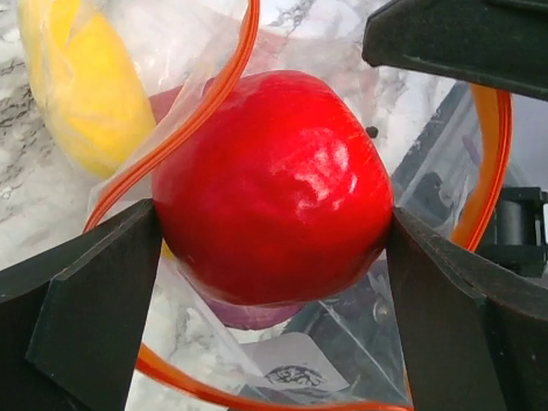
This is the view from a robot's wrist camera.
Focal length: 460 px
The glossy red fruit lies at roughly 12.1 cm from the camera.
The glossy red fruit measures 6.8 cm across.
